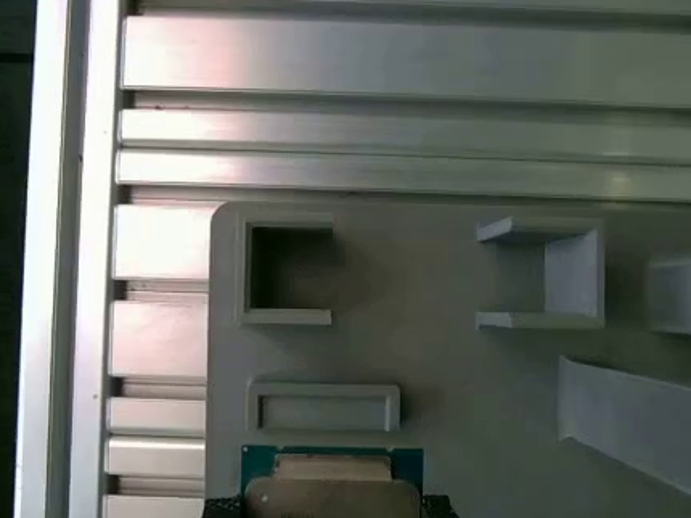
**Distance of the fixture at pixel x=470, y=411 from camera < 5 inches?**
no

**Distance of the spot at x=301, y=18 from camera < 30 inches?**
yes

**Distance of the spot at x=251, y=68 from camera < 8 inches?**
no

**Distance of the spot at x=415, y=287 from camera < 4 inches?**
no

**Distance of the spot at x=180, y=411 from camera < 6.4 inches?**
no

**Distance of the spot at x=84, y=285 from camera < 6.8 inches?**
no

